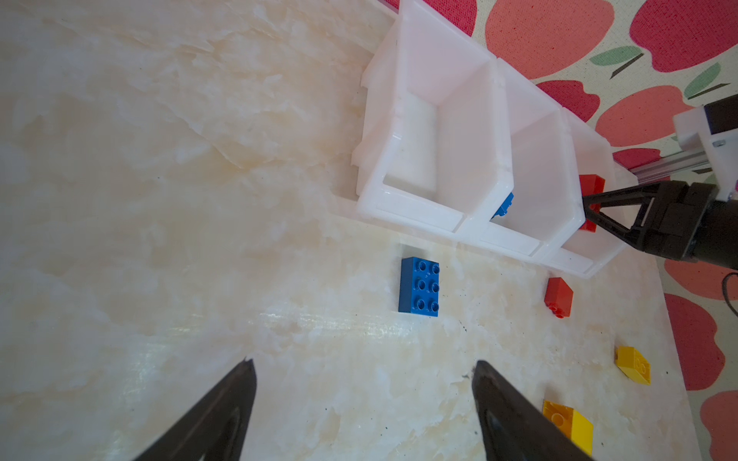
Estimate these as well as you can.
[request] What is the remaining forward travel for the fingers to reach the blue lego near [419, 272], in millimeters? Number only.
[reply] 135
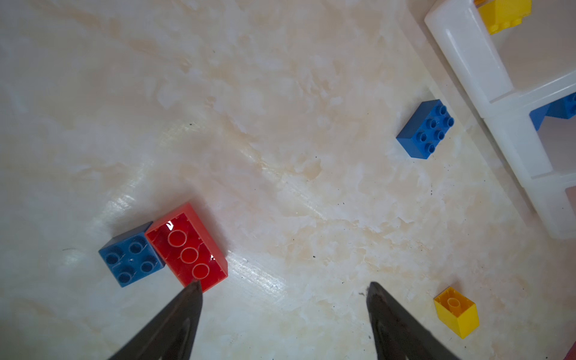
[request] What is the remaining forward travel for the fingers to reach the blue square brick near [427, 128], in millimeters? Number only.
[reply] 137
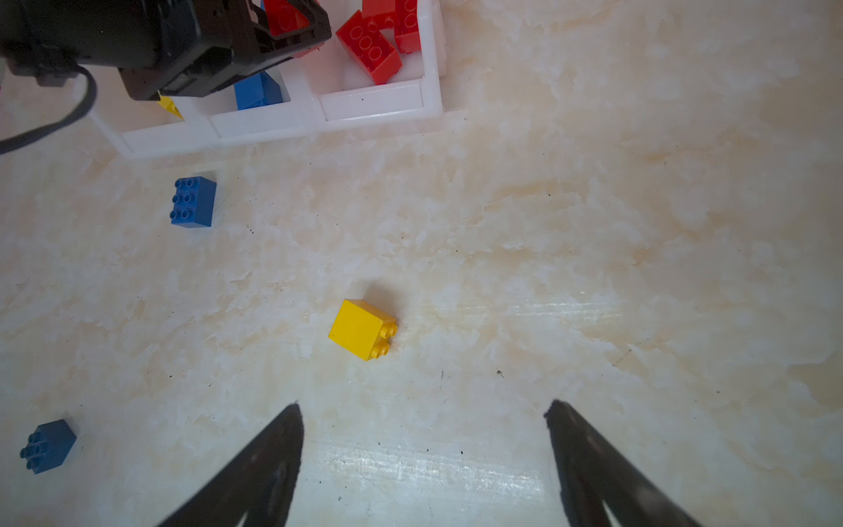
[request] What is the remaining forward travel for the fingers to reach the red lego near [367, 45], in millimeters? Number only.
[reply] 277
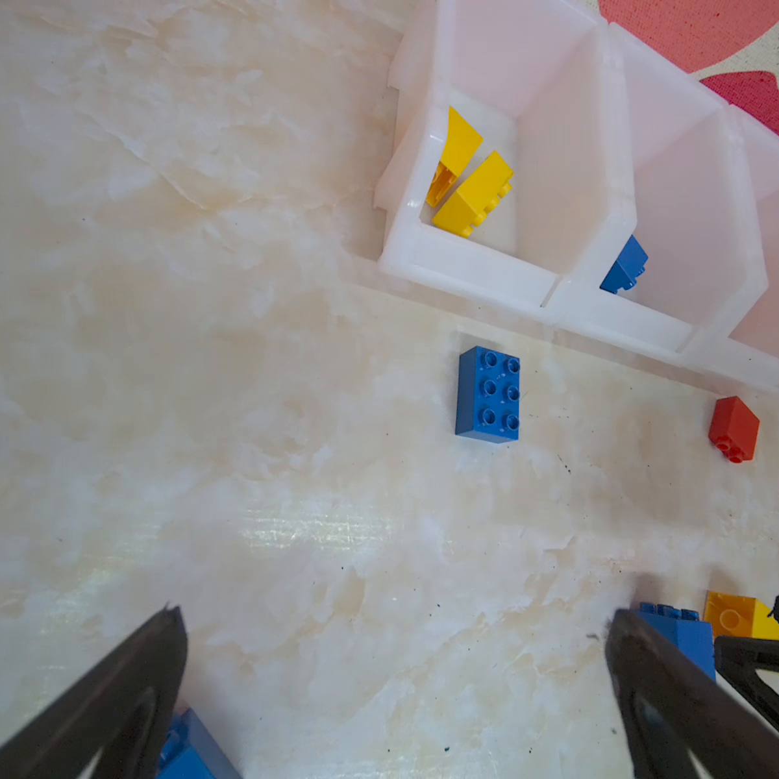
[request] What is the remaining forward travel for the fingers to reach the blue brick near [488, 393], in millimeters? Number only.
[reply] 158
